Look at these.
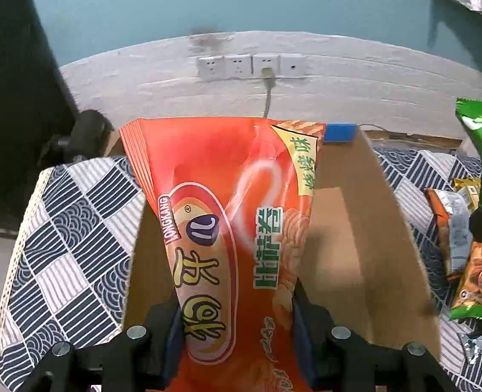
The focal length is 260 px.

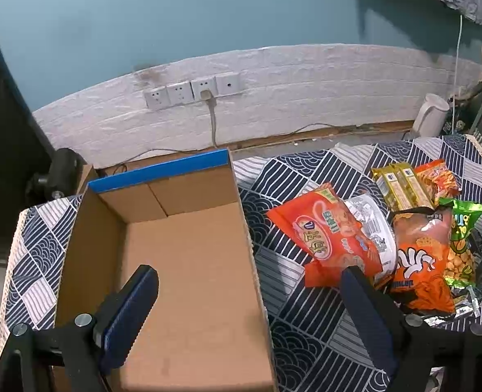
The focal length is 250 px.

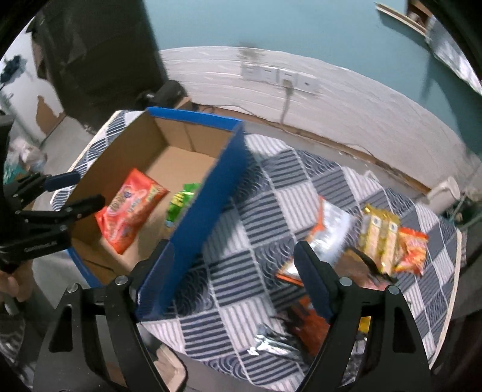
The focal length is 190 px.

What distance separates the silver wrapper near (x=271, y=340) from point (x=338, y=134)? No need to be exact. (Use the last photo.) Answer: 0.86 m
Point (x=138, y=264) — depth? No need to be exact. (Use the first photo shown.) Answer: 0.20 m
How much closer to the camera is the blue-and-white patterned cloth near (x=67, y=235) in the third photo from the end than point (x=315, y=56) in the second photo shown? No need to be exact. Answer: 0.41 m
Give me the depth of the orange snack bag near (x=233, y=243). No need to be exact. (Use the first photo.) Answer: 0.10 m
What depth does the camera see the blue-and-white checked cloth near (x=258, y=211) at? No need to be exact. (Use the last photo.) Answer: 0.29 m
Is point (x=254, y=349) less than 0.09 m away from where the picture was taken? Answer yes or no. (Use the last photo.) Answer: no
